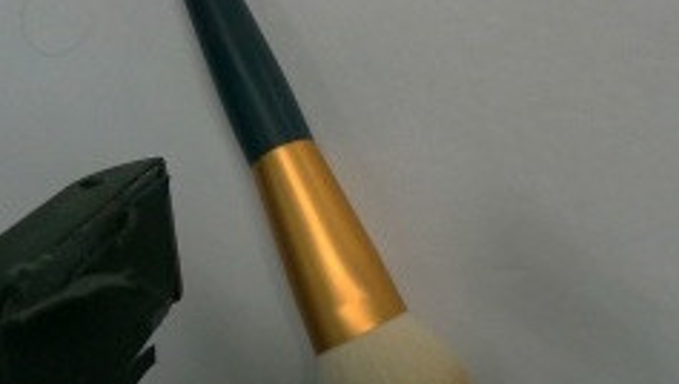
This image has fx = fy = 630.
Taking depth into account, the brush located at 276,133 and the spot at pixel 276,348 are two inches apart.
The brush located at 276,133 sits six inches from the camera.
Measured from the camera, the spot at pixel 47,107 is seven inches away.
